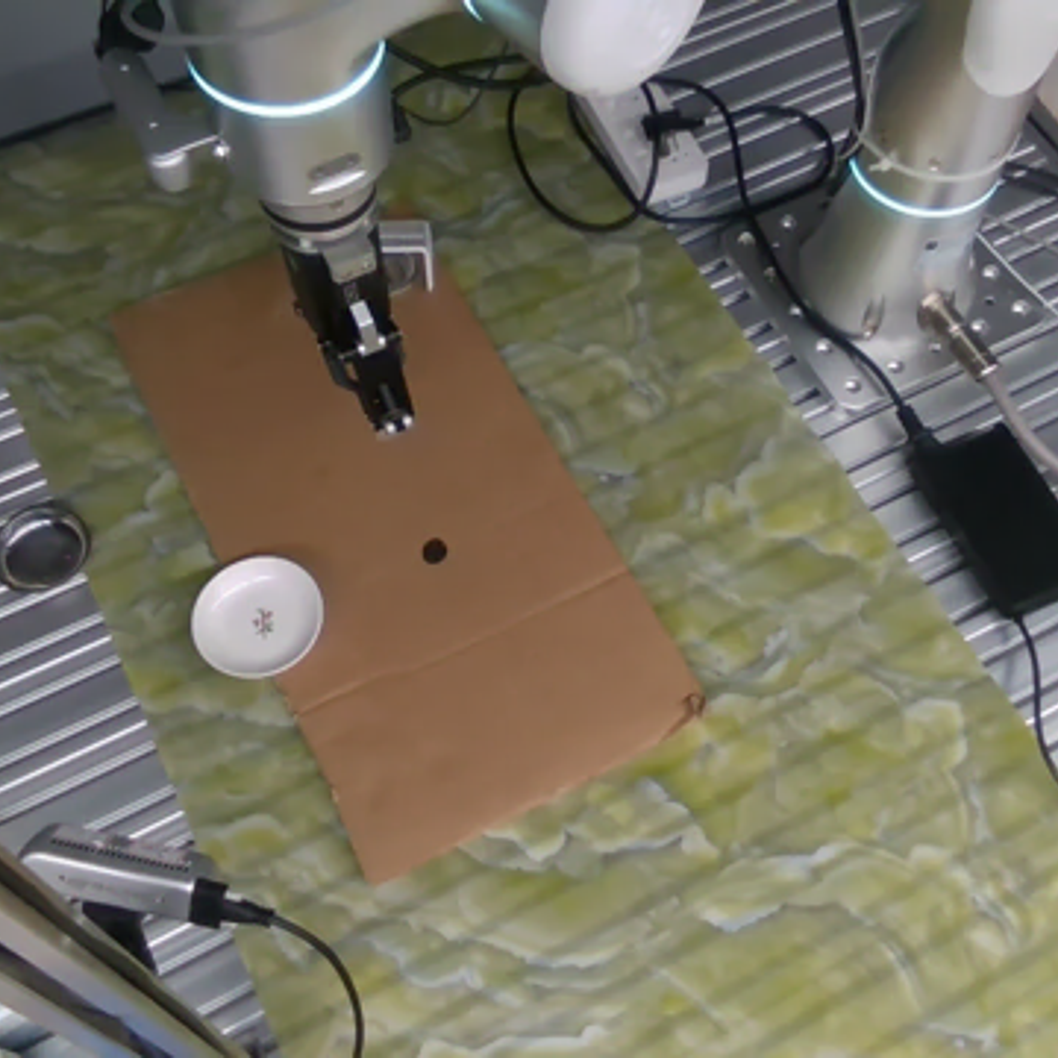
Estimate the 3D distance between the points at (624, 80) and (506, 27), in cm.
6.2
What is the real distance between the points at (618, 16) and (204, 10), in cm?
19.6
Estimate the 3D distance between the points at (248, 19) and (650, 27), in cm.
19.0
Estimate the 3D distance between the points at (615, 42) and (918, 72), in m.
0.43
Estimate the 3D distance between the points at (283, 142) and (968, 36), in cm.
49.3
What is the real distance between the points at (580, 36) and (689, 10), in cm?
6.9
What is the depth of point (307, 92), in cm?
68.1
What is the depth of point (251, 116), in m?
0.71
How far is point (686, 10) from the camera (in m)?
0.66
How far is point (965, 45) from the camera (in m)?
0.94
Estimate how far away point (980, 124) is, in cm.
100.7
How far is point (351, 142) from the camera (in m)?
0.73
